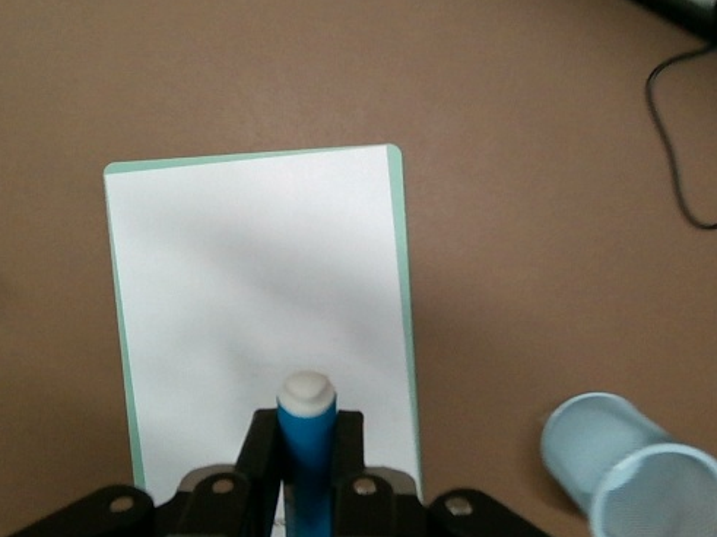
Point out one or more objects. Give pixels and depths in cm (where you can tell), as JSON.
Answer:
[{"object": "blue marker", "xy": [307, 474], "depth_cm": 15.0}, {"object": "pale blue mesh cup", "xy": [640, 486]}]

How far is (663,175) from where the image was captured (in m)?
0.429

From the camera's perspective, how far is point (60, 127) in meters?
0.411

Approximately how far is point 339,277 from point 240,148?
122mm

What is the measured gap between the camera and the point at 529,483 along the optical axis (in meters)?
0.454

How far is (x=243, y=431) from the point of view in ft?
1.443

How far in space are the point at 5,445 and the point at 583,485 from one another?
0.425 meters

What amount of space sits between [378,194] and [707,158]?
0.829 feet

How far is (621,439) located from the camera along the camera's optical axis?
1.214 ft

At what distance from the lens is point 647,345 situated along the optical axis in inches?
17.47

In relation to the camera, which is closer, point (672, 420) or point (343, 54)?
point (343, 54)

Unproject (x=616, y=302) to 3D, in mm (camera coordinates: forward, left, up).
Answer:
(439, -199, -26)

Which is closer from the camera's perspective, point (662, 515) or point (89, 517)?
point (89, 517)

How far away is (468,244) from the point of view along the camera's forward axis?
1.414 feet

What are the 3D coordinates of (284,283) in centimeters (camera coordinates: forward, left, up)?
(42.8, 5.6, -1.1)

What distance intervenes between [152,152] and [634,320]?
38.9cm

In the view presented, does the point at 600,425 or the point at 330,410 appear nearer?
the point at 330,410

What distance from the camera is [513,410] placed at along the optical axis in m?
0.447
